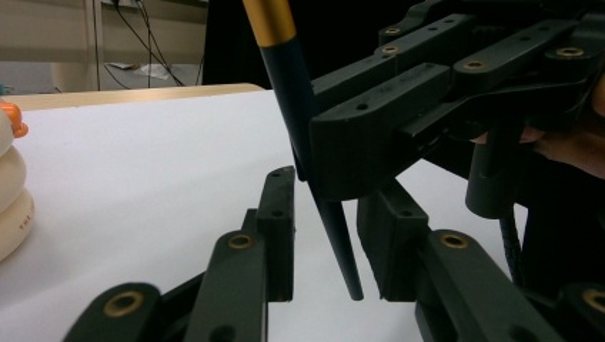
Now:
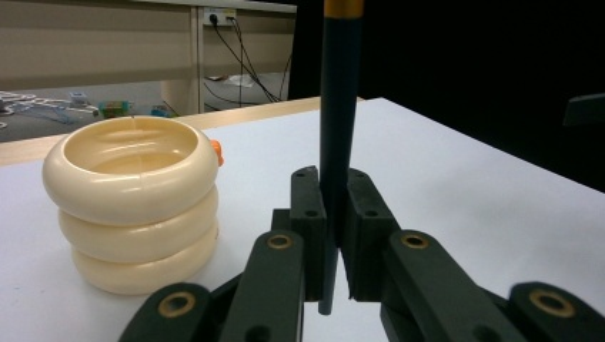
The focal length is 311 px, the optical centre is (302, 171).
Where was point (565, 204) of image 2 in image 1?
[433, 188]
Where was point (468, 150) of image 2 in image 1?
hidden
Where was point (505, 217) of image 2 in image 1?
hidden
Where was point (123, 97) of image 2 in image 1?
[1, 81]
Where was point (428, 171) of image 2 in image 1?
hidden
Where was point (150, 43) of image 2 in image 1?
[29, 16]
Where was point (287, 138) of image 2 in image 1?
[166, 122]
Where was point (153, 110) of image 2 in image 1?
hidden
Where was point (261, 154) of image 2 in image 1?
[129, 137]
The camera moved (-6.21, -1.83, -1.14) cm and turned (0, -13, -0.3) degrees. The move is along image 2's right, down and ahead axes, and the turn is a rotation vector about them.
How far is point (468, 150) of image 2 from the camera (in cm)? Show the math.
Same point in image 1: hidden, so can't triangulate
Depth by eye ≈ 51.4 cm
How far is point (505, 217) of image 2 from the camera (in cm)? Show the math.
Same point in image 1: hidden, so can't triangulate
Depth by eye ≈ 36.9 cm
